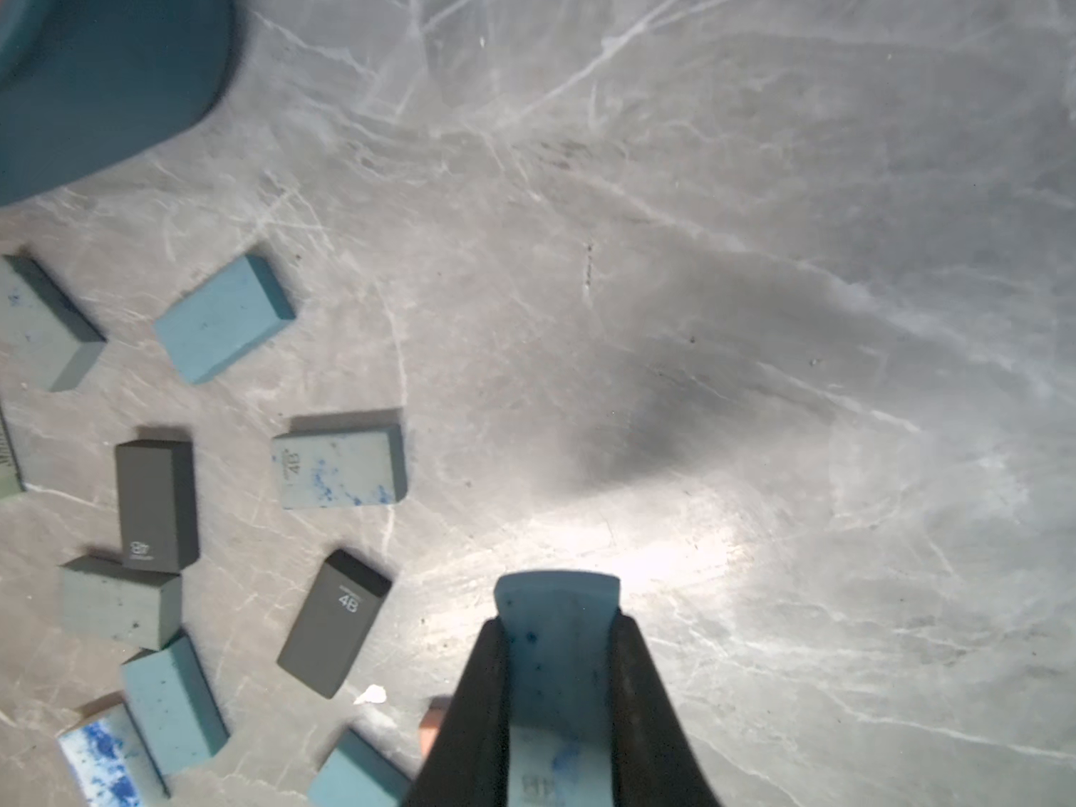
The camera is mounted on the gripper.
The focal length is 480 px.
- the blue speckled eraser at (338, 469) grasp width: 1.0 inches.
- the blue speckled eraser at (338, 469) observed depth: 6.6 inches.
- more distant of the dark teal storage box at (90, 71) / the pale blue eraser at (172, 704): The pale blue eraser.
- the pale blue eraser at (172, 704) longest dimension: 1.8 inches.
